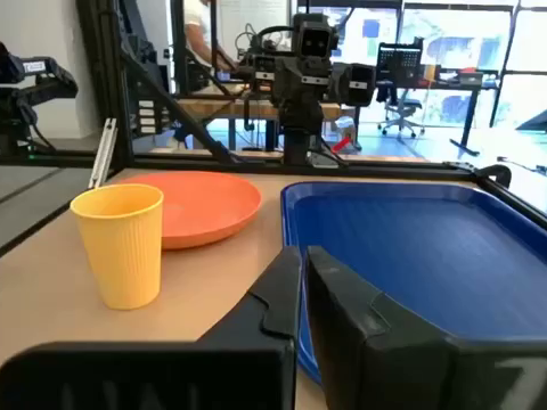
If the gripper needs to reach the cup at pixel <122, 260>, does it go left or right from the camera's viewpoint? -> left
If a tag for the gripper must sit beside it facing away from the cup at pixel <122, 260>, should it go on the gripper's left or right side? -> right
